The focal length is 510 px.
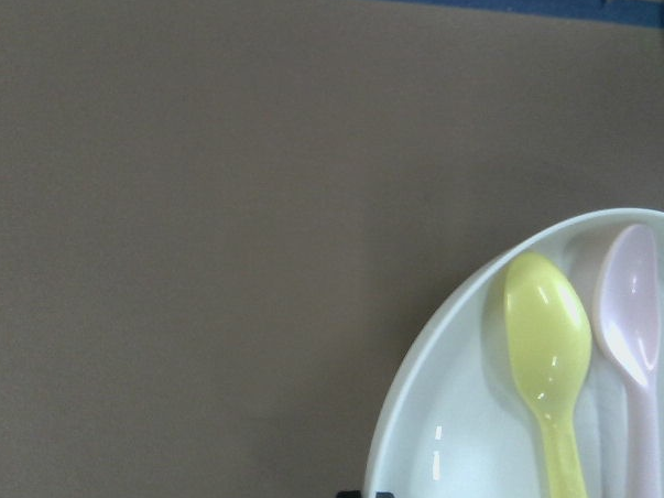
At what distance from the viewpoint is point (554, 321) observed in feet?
0.558

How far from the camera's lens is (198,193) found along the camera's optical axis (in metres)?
0.176

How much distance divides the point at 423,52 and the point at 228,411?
14.7 centimetres

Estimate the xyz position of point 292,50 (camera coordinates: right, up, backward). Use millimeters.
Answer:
(-14, 68, -175)

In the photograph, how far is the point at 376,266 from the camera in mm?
189

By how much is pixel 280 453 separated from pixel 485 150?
0.137m

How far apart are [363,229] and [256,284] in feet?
0.144

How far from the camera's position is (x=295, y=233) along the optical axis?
183 millimetres

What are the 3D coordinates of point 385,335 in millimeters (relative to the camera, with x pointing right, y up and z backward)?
(20, -33, -193)

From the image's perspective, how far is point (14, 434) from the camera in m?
0.175

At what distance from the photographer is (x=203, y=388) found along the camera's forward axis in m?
0.184

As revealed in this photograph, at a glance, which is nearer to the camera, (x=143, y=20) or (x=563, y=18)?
(x=143, y=20)

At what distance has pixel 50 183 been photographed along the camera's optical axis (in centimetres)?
16.7

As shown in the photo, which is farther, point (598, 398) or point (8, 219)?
point (598, 398)

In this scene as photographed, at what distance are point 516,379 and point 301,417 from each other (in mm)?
79

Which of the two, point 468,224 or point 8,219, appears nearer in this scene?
point 8,219

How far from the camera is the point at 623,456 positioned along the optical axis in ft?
0.621

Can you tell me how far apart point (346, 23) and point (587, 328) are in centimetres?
13.3

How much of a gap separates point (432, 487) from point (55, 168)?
16.3 cm

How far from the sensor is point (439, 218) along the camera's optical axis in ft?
0.626

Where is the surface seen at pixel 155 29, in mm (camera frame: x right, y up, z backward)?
(-58, 72, -167)
